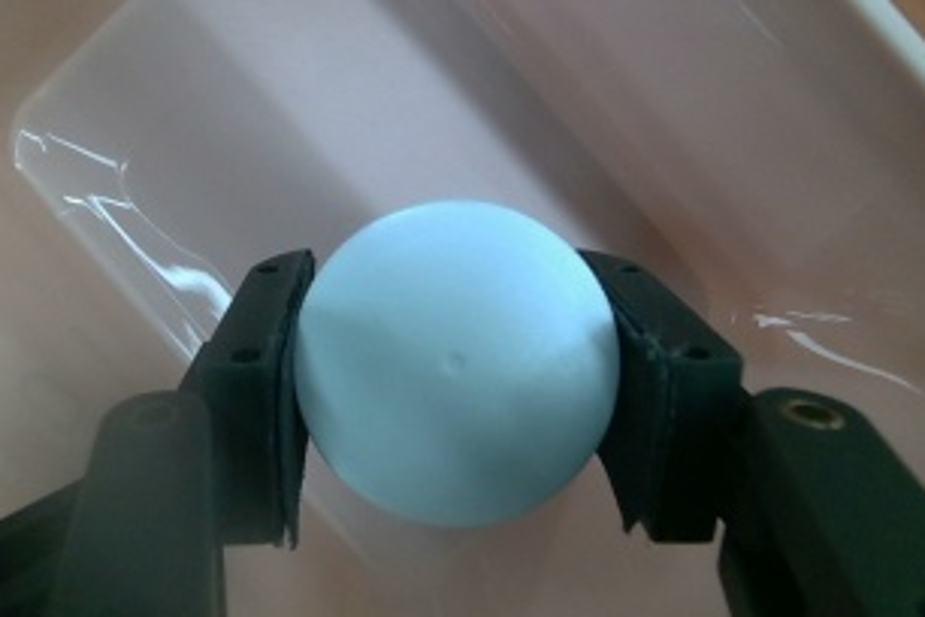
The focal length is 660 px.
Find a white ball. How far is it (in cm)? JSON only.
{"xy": [454, 361], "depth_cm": 8.1}
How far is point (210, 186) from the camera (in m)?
0.211
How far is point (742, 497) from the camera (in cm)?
7.0
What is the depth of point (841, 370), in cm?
20.7
